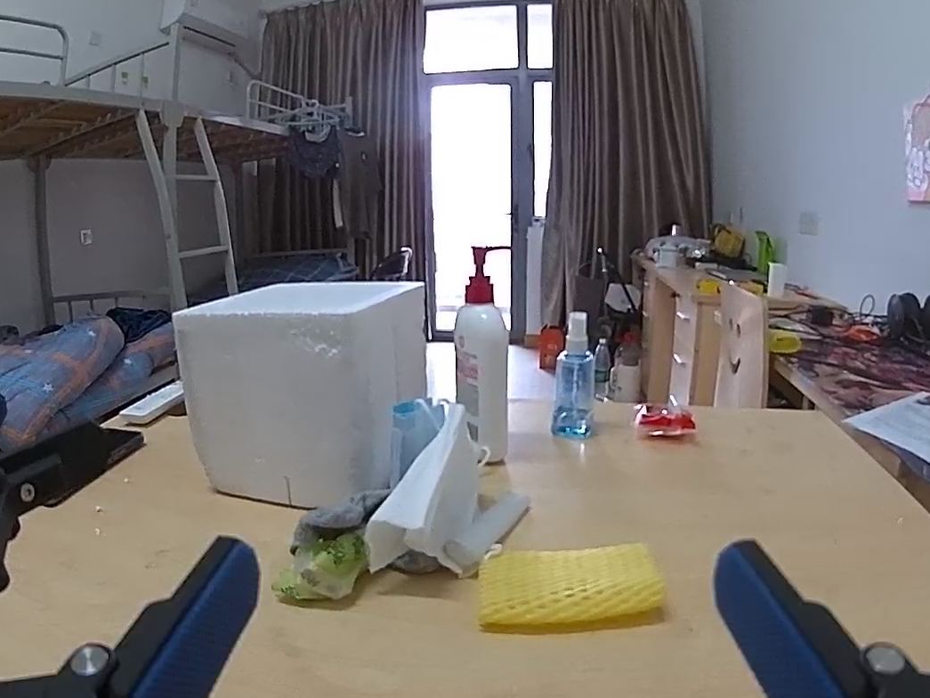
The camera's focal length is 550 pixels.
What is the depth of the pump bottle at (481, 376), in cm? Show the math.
Real size ≈ 18.3 cm
Opposite edges: (481, 247), (481, 449)
Apparent size = 449 - 247 = 202 px
Depth = focal length * real size / apparent size = 550 * 18.3 / 202 = 49.8 cm
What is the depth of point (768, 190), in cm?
228.1
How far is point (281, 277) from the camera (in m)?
3.368
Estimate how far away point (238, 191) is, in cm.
368.2
